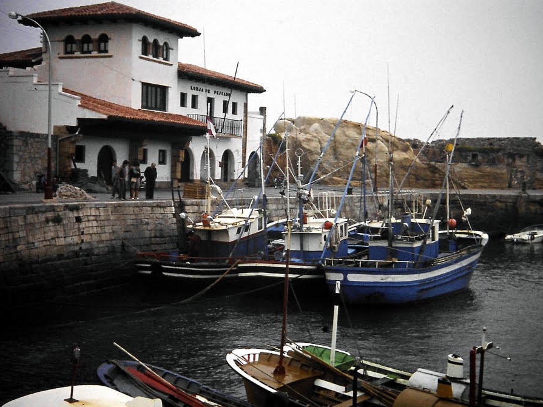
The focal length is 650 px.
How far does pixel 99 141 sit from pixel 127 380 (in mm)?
24161

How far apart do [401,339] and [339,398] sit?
817cm

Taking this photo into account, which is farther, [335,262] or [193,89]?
[193,89]

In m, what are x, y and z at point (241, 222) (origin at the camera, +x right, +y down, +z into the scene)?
(-1.23, 0.76, 26.27)

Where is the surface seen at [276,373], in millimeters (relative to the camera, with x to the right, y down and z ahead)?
(102, 3191, 12164)

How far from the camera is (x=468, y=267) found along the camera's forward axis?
26.6 metres

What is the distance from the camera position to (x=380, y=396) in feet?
36.7

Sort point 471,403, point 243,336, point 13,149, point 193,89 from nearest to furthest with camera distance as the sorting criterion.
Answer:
1. point 471,403
2. point 243,336
3. point 13,149
4. point 193,89

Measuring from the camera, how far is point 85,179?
109 ft

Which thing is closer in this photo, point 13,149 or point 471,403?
point 471,403

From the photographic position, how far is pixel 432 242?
85.9 feet

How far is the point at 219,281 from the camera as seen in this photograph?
954 inches

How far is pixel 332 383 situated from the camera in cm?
1207

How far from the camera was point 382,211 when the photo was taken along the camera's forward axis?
3482 centimetres

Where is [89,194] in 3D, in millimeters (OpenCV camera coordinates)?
(-8655, -433, 30943)

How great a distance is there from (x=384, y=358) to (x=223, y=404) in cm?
701

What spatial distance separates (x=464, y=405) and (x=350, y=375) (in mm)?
2610

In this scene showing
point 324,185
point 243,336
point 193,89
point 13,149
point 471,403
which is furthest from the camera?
point 324,185

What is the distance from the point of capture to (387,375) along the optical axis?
1240 cm

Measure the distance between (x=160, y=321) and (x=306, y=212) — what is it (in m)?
9.56

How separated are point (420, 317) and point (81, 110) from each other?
19776 mm

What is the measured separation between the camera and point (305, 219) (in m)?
26.2

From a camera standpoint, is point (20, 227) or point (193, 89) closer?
point (20, 227)
